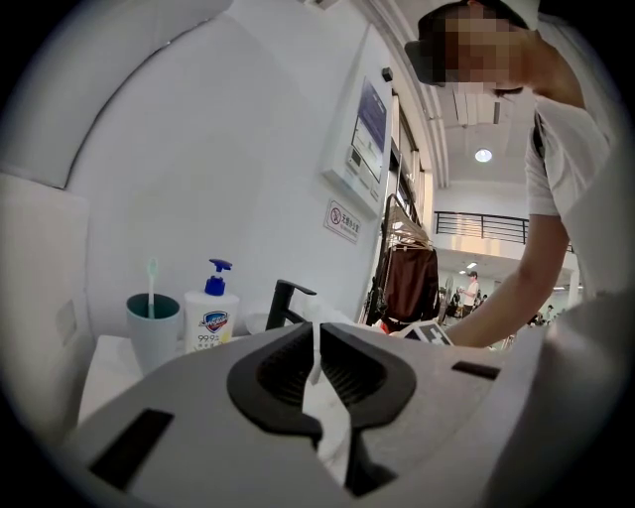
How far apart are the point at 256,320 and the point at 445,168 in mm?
6160

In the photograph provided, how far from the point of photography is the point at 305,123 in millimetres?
405

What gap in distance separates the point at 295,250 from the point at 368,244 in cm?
47.9

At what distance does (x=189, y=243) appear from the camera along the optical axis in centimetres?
25.3

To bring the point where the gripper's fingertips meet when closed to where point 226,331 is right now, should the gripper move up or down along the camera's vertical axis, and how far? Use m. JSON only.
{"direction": "down", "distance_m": 0.085}

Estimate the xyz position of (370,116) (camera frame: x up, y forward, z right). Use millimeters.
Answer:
(740, 622, 295)

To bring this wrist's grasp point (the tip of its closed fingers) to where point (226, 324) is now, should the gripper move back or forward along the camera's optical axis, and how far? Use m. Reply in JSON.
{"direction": "forward", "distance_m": 0.105}

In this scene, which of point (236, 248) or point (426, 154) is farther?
point (426, 154)

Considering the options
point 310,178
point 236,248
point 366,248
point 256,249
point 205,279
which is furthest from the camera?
point 366,248

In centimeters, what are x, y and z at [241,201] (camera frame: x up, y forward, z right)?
(11.9, 32.3, -17.8)

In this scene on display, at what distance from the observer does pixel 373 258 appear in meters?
0.803

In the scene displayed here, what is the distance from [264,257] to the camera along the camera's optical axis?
0.387m

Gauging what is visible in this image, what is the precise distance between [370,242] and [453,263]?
5863 millimetres

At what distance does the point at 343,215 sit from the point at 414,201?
2844 mm

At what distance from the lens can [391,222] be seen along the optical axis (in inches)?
38.30

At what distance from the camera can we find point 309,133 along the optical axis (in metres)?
0.426

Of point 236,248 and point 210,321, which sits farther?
point 236,248

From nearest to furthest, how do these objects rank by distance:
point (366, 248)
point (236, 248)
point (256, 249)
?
point (236, 248) → point (256, 249) → point (366, 248)

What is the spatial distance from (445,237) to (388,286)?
4.702m

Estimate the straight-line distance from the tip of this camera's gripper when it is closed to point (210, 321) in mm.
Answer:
197

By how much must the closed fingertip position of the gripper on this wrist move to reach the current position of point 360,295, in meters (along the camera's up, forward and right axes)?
(-0.186, 0.676, 0.235)

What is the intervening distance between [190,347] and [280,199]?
39.0 centimetres

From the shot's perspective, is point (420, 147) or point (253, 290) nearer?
point (253, 290)

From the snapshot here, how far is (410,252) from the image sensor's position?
1.247 meters

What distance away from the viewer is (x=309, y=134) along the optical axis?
0.427 metres

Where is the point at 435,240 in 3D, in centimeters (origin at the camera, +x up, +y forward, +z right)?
(38.7, 433.0, 406.2)

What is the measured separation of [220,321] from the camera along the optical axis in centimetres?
20.4
